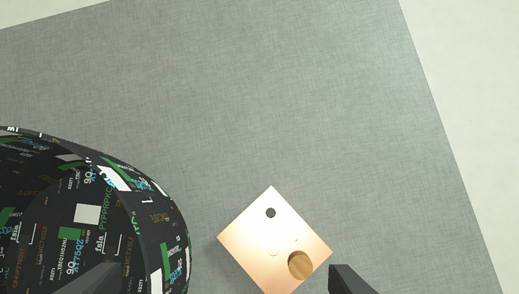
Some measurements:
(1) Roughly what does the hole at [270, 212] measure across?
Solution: 1.1 cm
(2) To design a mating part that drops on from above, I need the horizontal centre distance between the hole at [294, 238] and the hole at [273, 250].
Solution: 2.5 cm
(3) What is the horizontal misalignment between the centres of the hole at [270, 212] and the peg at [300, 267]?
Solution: 5.7 cm
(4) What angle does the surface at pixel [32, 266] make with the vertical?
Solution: 90 degrees
